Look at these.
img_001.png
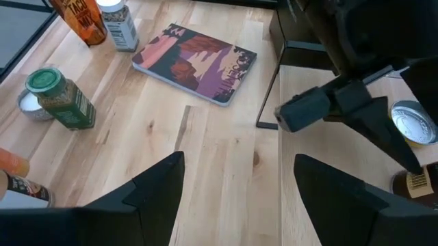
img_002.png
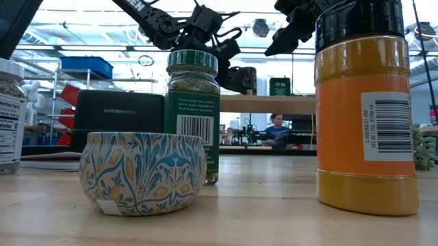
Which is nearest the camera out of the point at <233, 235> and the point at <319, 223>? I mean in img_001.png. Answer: The point at <319, 223>.
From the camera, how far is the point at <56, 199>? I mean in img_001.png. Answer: Around 0.32 meters.
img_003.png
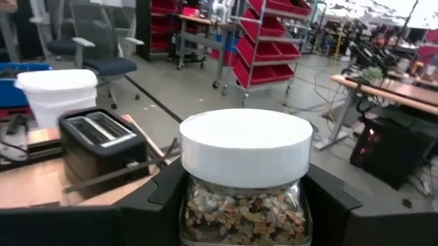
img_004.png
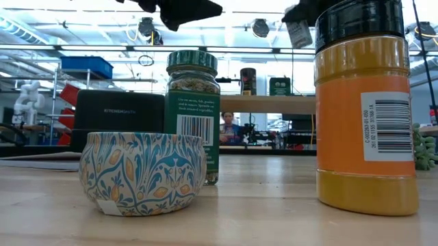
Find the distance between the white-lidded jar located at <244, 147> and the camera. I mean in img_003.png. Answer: Around 0.06 meters.
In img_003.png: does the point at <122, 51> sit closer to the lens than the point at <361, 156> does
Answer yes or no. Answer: No.
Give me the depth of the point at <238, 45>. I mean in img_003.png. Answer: Around 3.07 meters.
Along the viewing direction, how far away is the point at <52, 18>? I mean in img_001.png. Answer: Around 0.53 meters.
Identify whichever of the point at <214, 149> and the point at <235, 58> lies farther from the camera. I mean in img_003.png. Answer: The point at <235, 58>.
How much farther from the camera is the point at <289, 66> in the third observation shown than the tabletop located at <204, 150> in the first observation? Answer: 3.33 meters.
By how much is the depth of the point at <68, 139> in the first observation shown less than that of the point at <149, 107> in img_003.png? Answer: 2.28 meters.
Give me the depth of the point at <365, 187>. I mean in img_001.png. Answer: Around 0.07 meters.
